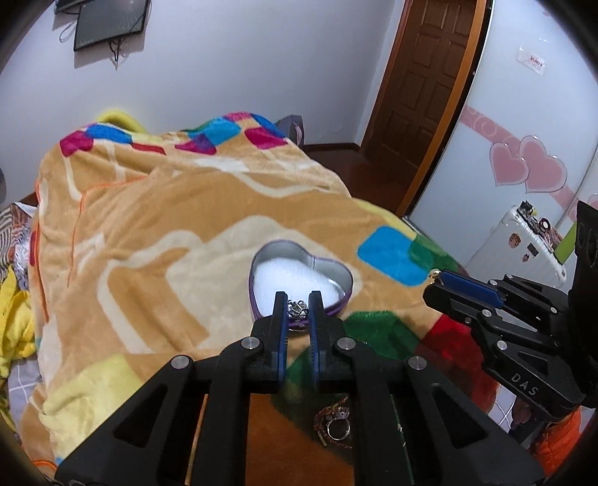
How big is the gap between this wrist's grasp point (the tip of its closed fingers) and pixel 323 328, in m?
0.042

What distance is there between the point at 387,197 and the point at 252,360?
69.12 inches

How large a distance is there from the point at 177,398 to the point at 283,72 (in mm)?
1667

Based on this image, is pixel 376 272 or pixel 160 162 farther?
pixel 160 162

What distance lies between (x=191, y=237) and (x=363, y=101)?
7.036 ft

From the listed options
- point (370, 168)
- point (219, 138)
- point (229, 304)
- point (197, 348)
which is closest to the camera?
point (197, 348)

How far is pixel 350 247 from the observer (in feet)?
0.953

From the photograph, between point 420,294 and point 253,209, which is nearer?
point 420,294

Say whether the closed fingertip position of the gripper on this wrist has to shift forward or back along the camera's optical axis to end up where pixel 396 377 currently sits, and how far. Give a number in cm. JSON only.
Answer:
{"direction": "back", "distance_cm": 6.7}

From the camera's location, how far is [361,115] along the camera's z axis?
193.0 cm

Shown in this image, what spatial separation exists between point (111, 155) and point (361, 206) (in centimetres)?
52.7

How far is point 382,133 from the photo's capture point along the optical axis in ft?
6.022

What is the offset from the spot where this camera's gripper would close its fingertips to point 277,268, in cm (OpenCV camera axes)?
(-2.3, -0.7, 10.3)

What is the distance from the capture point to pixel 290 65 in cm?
121.3

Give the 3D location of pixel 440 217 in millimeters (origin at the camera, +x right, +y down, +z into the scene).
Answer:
(763, -128, 1081)

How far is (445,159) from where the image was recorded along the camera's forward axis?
37.55 inches

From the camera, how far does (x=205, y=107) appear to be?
1.133 m

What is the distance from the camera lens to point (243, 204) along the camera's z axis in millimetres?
295

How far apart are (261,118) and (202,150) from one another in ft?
0.785

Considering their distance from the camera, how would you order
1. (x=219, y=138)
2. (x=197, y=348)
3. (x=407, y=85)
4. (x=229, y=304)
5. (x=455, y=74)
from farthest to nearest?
1. (x=407, y=85)
2. (x=455, y=74)
3. (x=219, y=138)
4. (x=229, y=304)
5. (x=197, y=348)

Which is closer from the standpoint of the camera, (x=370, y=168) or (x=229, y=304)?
(x=229, y=304)

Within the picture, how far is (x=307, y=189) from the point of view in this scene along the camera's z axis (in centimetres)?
37.2

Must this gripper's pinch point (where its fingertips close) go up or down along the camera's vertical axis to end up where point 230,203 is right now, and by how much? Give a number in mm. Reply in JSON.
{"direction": "up", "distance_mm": 85}

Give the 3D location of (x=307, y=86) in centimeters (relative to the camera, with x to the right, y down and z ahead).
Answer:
(5.8, -113.7, 141.0)

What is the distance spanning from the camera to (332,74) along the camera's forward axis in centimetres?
143.3

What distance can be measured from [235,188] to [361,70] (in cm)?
193.8

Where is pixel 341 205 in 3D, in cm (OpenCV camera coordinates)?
(6.6, -5.6, 35.5)
